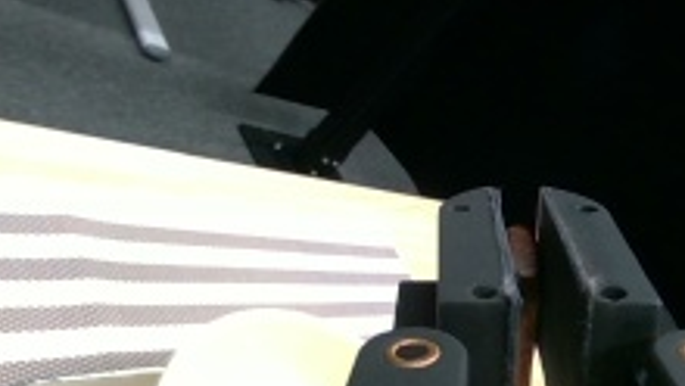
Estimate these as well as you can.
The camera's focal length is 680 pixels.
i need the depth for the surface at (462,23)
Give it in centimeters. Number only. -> 154.0
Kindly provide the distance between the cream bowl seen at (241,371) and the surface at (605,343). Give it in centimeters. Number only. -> 18.6
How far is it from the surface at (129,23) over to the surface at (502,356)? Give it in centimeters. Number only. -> 184.2
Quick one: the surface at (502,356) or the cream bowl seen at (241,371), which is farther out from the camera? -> cream bowl seen at (241,371)
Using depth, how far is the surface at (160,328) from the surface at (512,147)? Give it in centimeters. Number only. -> 132.3
